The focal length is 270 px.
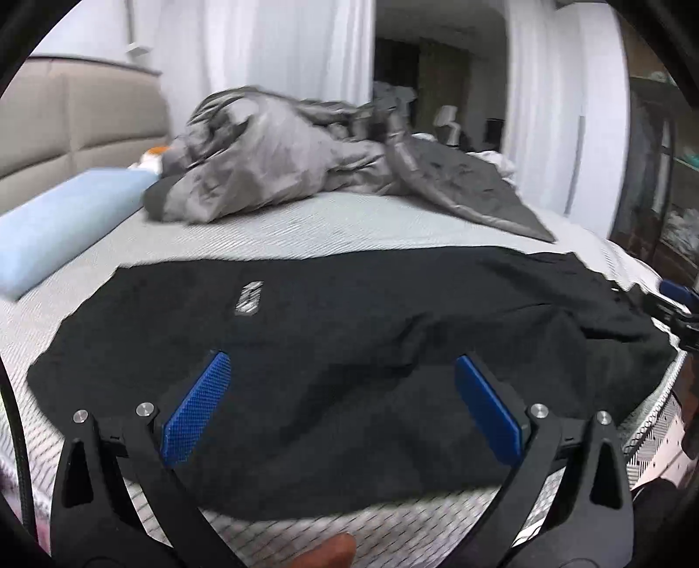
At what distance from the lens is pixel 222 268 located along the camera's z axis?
41.4 cm

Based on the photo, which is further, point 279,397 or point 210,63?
point 210,63

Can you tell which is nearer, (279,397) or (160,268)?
(279,397)

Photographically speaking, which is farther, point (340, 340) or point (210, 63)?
point (210, 63)

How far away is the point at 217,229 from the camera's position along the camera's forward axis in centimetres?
59.1

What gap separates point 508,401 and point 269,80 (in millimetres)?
2202

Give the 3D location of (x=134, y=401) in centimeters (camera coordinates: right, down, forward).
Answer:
(-20.5, 12.2, 18.5)

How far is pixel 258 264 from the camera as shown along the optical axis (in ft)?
1.439

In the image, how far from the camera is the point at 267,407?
204 mm

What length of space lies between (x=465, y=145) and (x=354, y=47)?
5.714ft

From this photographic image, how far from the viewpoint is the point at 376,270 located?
0.433m

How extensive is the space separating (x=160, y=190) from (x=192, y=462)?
0.699 meters

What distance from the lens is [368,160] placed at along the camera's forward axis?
0.898 meters

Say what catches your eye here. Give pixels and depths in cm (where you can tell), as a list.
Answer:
- small white logo (248, 297): 34.9 cm
- light blue pillow (66, 219)
- rumpled grey duvet (306, 157): 70.2 cm

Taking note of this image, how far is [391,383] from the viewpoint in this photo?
21.9 cm

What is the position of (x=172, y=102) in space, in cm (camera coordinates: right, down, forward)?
(-131.8, -136.5, 144.3)

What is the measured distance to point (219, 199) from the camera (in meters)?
0.571

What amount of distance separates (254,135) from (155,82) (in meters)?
1.861
